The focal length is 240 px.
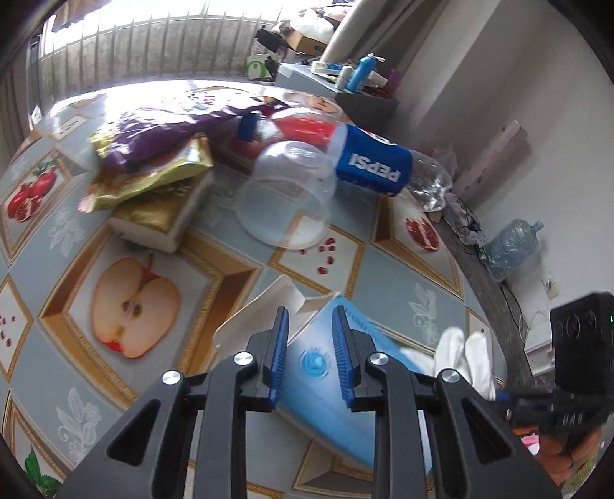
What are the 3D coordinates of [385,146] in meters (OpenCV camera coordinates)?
(0.079, -0.112, 0.208)

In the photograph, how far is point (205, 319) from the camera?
13.7cm

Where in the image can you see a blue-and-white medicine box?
[380,342]

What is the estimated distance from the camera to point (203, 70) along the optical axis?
1.405m

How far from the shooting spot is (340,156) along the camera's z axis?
203 millimetres

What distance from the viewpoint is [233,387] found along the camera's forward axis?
63 mm

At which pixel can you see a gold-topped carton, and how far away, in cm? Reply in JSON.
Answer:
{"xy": [161, 219], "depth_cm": 12.9}

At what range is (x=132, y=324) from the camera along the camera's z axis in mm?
116

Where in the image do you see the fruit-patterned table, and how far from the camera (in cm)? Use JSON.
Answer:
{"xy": [384, 269], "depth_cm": 21.0}

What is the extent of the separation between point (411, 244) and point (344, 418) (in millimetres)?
198

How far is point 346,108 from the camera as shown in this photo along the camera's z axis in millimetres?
823

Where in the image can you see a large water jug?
[514,242]

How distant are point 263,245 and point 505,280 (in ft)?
5.843

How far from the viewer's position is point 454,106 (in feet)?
3.153

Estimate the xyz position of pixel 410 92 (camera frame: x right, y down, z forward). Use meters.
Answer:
(0.587, -0.944, 1.004)

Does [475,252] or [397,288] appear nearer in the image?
[397,288]

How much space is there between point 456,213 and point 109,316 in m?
1.501

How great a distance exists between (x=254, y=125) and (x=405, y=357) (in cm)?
23.2

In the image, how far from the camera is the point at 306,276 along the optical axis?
0.585 ft

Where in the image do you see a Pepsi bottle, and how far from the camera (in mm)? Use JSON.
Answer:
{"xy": [372, 165], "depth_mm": 210}

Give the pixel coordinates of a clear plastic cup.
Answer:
[288,196]

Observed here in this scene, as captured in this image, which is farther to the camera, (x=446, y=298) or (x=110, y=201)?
(x=446, y=298)

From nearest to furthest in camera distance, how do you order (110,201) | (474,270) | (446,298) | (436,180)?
(110,201)
(446,298)
(436,180)
(474,270)
